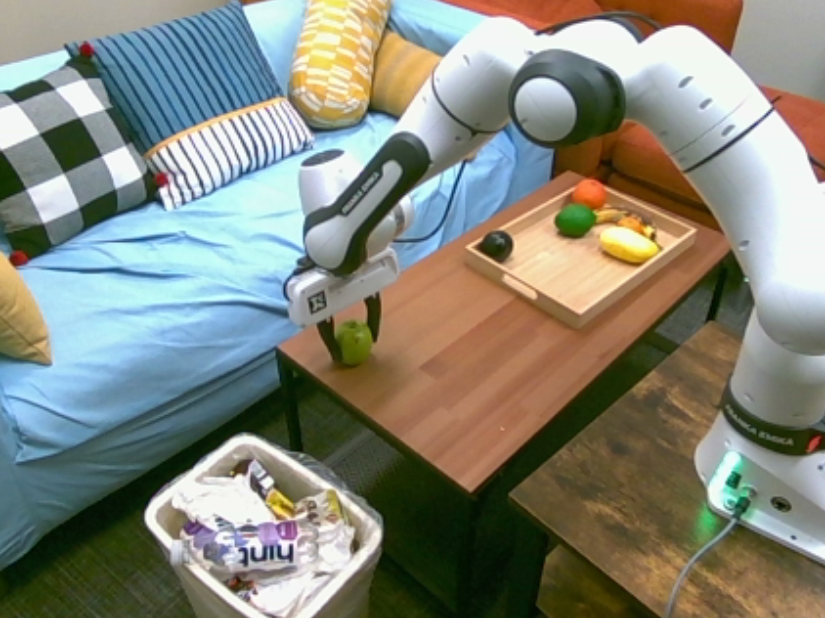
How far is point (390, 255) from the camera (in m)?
1.27
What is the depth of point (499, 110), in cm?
91.9
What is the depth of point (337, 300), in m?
1.23
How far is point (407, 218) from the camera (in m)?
1.13
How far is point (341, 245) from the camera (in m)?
1.04
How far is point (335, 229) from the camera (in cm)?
103.2
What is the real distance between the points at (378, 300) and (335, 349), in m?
0.11
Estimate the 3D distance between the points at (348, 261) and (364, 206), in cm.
8.7
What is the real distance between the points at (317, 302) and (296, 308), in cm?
3.6
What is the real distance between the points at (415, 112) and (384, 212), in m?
0.13
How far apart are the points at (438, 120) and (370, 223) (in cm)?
16.5
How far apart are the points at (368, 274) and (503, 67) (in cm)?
48.5
